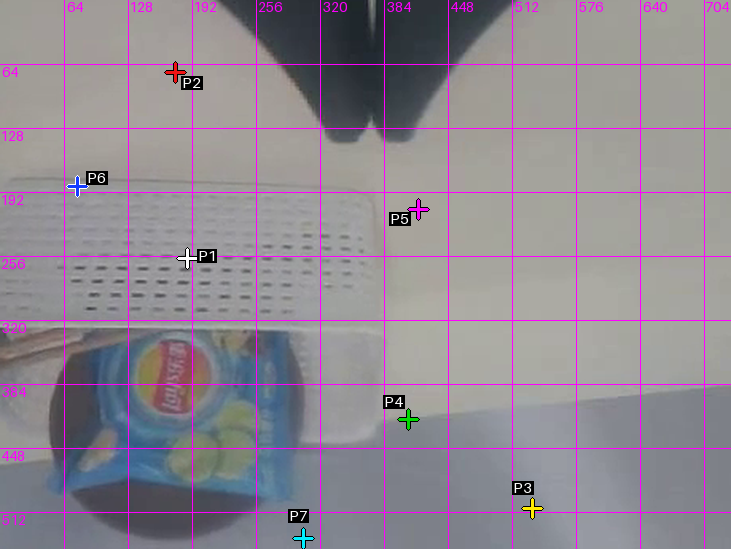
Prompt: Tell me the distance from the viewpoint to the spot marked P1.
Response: Looking through the camera, the spot marked P1 is about 15.1 inches away.

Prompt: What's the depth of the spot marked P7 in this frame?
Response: From the viewpoint of this photo, the spot marked P7 is 27.2 inches away.

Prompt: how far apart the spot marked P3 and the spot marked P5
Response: The direct distance between the spot marked P3 and the spot marked P5 works out to 13.3 inches.

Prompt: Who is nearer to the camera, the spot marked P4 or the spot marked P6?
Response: Comparing the spot marked P4 with the spot marked P6, the nearer to the camera is the spot marked P6.

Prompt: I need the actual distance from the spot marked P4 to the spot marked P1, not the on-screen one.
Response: Going straight from the spot marked P4 to the spot marked P1 covers 15.5 inches.

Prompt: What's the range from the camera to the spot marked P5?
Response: The camera is separated from the spot marked P5 by 17.5 inches.

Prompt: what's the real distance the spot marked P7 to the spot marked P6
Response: The actual distance between the spot marked P7 and the spot marked P6 is close to 16.0 inches.

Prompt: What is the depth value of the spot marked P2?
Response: The spot marked P2 sits 13.9 inches from the camera.

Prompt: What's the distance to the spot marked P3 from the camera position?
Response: From the viewpoint of this photo, the spot marked P3 is 26.1 inches away.

